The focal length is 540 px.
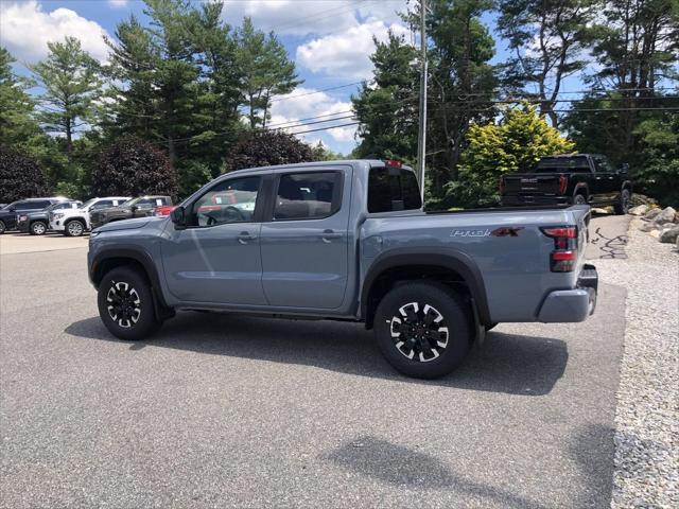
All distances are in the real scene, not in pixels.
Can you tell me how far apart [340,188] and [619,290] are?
5.84 m

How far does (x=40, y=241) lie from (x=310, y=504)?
2388 cm

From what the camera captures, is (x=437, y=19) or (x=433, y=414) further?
(x=437, y=19)

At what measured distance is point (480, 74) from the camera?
1416 inches

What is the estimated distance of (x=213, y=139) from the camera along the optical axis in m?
47.8

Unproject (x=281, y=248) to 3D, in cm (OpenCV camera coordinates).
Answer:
(-54, -5, 504)

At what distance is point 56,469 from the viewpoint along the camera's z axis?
3.17 meters

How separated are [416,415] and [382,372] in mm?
935

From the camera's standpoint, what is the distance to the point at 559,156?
17.3 metres

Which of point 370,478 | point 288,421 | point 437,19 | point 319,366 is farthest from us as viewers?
point 437,19

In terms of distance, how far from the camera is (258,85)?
48188 millimetres

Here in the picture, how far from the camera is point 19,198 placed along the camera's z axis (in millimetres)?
37562

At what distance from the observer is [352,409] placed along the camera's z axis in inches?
155

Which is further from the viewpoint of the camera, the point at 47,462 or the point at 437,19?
the point at 437,19

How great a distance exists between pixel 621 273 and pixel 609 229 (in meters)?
6.23

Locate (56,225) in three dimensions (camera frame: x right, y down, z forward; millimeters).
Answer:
(-13466, -1390, 25688)

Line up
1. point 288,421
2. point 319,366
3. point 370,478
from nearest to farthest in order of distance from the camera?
point 370,478, point 288,421, point 319,366

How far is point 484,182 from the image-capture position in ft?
85.0

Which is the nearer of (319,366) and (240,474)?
(240,474)

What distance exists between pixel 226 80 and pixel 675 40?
34.3m

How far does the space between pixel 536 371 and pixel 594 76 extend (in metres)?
32.5

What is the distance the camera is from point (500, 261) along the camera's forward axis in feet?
13.6

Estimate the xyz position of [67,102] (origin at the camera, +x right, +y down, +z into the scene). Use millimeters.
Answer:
(-25795, -14431, 51125)
